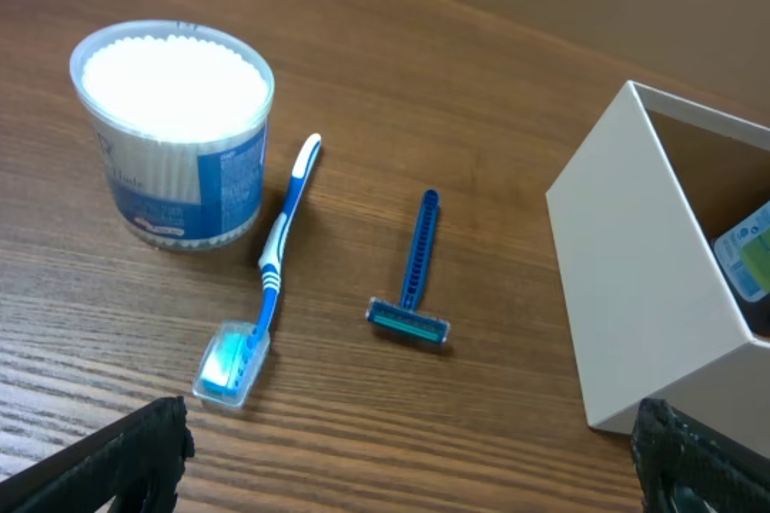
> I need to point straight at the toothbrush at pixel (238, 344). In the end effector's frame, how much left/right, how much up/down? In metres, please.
0.08 m left / 0.05 m down
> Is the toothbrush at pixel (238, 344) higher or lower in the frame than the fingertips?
higher
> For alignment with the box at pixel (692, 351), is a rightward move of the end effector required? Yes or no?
yes
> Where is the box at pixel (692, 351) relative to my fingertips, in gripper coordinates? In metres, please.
0.12 m right / 0.05 m down / 0.09 m forward
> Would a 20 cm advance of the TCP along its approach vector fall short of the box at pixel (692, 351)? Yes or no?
no
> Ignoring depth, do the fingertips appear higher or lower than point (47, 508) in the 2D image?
higher
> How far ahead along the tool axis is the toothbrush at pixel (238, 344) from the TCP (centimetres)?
roughly 10 cm
